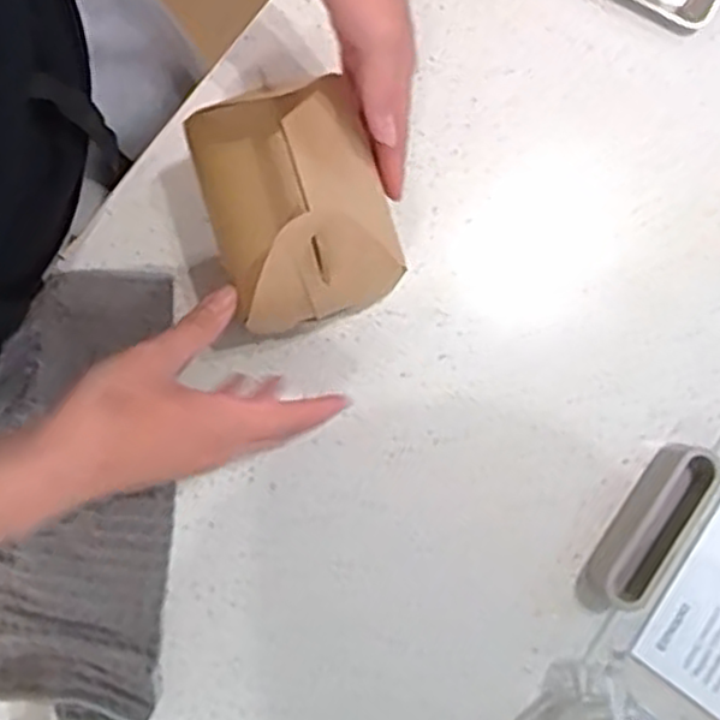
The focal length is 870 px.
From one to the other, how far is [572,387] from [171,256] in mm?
291

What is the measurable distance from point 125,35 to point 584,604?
49.9cm

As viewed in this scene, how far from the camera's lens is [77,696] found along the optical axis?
573mm

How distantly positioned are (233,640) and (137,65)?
39.9 cm

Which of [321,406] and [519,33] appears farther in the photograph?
[519,33]

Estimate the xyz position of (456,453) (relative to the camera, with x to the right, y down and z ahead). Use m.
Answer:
(0.065, 0.059, 0.606)

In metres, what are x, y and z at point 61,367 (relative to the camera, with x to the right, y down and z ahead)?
(-0.195, 0.001, 0.576)

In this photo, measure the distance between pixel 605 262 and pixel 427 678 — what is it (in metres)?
0.30

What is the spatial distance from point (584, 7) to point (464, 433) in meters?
0.32

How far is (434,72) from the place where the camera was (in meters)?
0.61

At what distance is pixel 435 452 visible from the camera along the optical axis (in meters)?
0.60

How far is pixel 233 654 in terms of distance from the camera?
0.60m

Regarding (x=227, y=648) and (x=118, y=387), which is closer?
(x=118, y=387)

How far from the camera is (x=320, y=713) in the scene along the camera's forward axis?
0.60 meters

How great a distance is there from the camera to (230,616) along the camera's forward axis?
59.9 cm

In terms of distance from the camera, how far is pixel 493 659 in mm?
604

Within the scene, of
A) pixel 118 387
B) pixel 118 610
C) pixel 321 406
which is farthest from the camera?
pixel 118 610

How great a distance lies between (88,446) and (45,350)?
14.8cm

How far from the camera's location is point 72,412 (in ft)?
1.49

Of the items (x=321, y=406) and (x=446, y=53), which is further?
(x=446, y=53)

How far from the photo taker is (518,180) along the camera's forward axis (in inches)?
24.11

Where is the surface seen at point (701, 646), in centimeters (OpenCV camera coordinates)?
(22.1, 17.9, 60.5)

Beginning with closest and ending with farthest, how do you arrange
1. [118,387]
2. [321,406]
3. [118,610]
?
1. [118,387]
2. [321,406]
3. [118,610]
